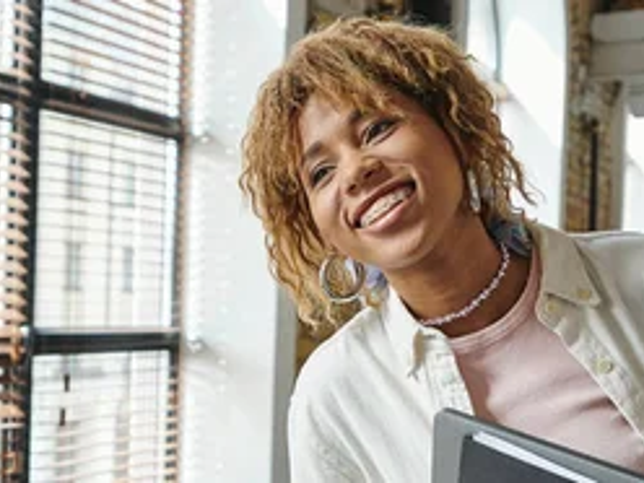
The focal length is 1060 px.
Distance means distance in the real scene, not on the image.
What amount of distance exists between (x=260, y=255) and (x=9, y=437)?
87 centimetres

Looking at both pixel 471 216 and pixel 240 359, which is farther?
pixel 240 359

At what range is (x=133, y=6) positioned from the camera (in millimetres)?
2832

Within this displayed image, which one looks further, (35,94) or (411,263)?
(35,94)

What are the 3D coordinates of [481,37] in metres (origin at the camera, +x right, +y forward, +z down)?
(0.80, 5.30, -1.02)

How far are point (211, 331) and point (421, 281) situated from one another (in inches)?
76.4

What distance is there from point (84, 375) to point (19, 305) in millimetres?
310

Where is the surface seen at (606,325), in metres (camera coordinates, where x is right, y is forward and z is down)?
(0.33, 1.22, 0.10)

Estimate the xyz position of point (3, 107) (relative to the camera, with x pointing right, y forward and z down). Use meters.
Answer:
(-0.75, 2.48, -0.31)

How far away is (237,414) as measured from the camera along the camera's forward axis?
303cm

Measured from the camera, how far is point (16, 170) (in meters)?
2.48

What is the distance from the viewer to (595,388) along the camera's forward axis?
3.92ft

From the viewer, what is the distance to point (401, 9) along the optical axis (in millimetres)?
3766

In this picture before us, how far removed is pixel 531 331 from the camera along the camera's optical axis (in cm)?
125

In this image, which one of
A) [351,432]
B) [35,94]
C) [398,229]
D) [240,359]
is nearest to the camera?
[398,229]

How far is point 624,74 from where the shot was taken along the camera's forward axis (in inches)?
211

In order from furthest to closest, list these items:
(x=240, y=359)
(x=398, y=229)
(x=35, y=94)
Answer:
(x=240, y=359), (x=35, y=94), (x=398, y=229)

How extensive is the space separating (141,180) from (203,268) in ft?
1.13

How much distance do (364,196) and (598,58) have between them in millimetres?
4634

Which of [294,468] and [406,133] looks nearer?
[406,133]

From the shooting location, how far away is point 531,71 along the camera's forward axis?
523cm

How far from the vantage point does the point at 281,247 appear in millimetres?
1311

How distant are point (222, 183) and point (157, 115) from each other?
0.27 meters
